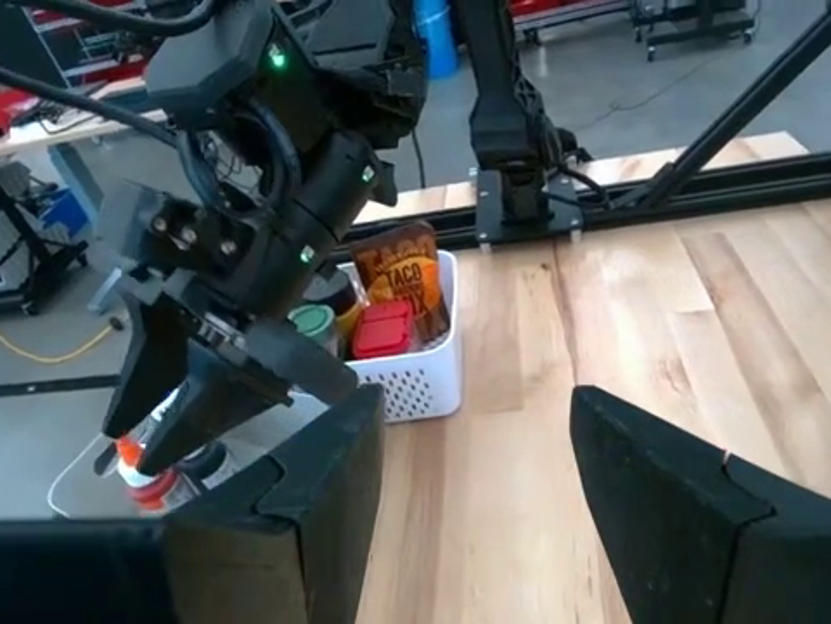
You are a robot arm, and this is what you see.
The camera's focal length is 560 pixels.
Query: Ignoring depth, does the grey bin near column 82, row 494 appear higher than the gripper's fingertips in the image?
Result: no
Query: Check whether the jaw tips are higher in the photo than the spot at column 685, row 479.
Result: yes
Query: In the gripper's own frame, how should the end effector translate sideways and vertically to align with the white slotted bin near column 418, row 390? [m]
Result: left: 0.022 metres, down: 0.160 metres
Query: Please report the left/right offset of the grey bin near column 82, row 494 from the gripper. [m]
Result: left: 0.274 metres
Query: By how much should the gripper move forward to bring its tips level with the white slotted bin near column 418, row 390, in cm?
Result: approx. 31.9 centimetres
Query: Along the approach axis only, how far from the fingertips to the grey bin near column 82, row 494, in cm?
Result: approx. 25.1 centimetres
